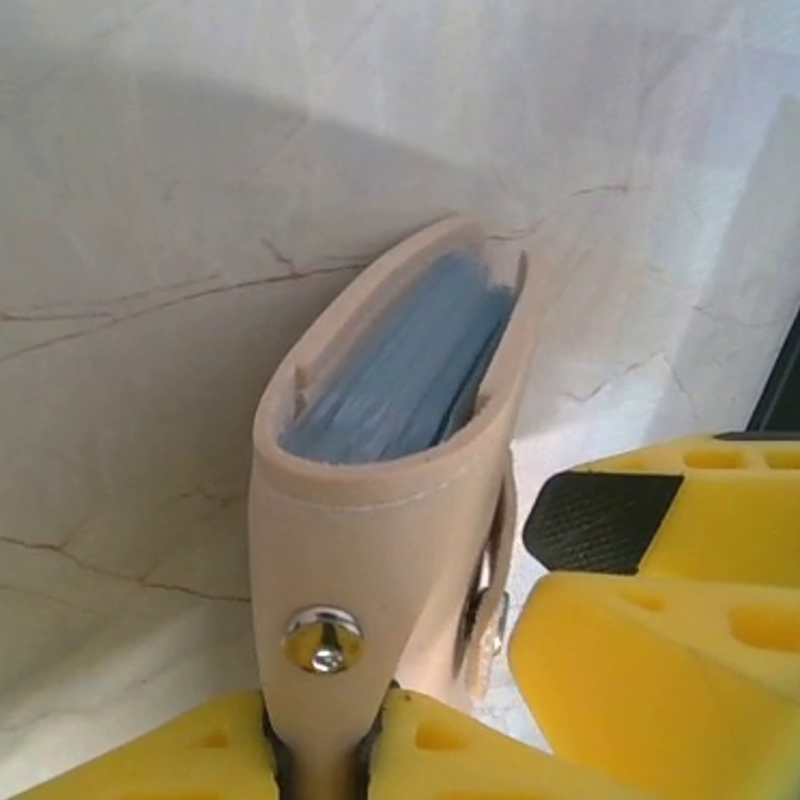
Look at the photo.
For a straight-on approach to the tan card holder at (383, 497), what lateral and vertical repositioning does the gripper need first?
right 0.5cm, then up 3.2cm
